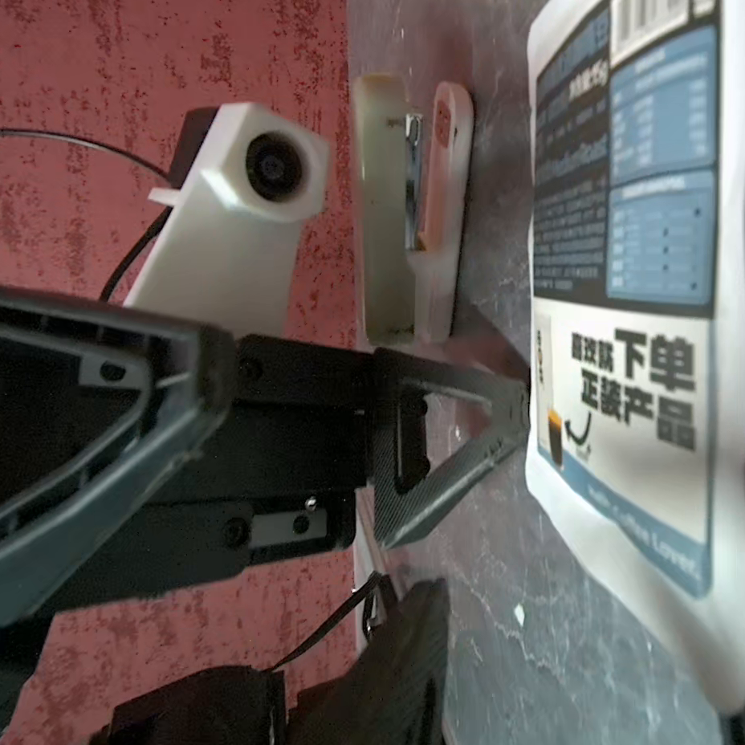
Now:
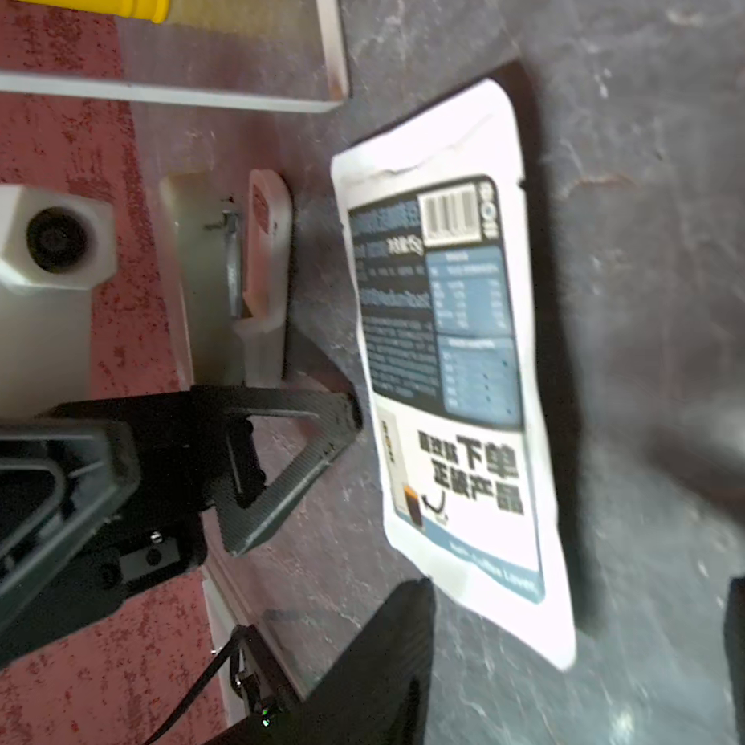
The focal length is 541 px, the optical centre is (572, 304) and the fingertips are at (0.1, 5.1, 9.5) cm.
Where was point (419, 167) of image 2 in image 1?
out of view
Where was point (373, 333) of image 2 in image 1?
[541, 220]
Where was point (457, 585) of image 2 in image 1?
[591, 552]
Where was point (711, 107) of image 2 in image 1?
out of view
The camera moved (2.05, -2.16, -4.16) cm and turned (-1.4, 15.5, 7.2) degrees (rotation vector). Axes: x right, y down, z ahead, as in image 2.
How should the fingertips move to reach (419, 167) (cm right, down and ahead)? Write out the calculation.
Same point in image 1: out of view, so can't triangulate
Depth by eye ≈ 13.3 cm
Right of the camera ≈ -3.8 cm
Down from the camera ≈ -3.1 cm
From the fingertips = (right, down, depth) - fingertips = (-3.8, -3.1, 13.3) - (0.1, 5.1, 9.5) = (-3.9, -8.2, 3.8) cm
Between the fingers? no
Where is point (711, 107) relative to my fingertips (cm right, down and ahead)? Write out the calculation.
Same point in image 1: out of view, so can't triangulate
Depth by eye ≈ 8.7 cm
Right of the camera ≈ 2.2 cm
Down from the camera ≈ -3.0 cm
From the fingertips = (right, down, depth) - fingertips = (2.2, -3.0, 8.7) - (0.1, 5.1, 9.5) = (2.1, -8.1, -0.8) cm
Between the fingers? no
